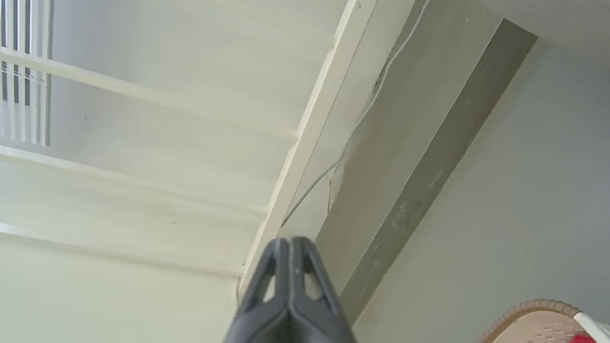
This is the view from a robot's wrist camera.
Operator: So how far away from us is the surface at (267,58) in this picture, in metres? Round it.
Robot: approx. 0.95 metres
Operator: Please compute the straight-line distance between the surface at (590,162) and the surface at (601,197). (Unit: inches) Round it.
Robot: approx. 2 inches
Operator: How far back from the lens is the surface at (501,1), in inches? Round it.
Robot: approx. 14 inches
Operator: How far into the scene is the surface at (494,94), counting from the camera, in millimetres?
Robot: approx. 669 millimetres
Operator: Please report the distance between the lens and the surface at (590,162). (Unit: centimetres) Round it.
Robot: approx. 51 centimetres
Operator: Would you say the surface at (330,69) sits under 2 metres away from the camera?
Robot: yes
